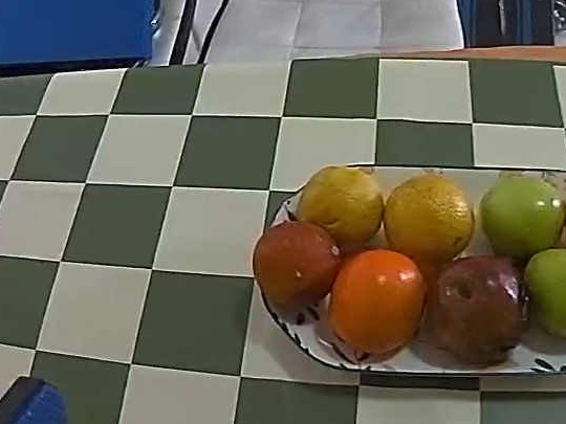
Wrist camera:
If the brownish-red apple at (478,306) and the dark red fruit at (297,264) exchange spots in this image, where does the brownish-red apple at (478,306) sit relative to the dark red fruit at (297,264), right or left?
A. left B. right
A
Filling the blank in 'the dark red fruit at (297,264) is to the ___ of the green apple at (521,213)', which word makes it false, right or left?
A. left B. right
B
